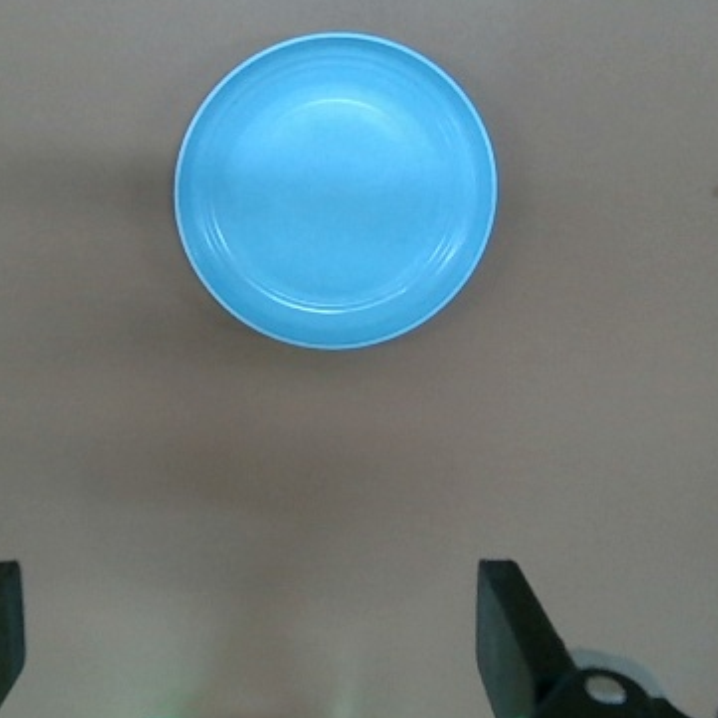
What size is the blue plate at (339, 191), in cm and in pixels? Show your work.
Physical span: about 19.8 cm
Edges: (174, 191), (498, 191)
Span in the image = 498 - 174 = 324 px
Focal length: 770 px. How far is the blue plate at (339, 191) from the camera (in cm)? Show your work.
Distance from the camera = focal length * physical span / span in the image = 770 * 19.8 / 324 = 47.1 cm
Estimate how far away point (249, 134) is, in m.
0.477
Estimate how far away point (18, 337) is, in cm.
52.0
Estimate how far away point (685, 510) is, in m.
0.582
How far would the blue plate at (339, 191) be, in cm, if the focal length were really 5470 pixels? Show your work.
Distance from the camera = focal length * physical span / span in the image = 5470 * 19.8 / 324 = 334.3 cm
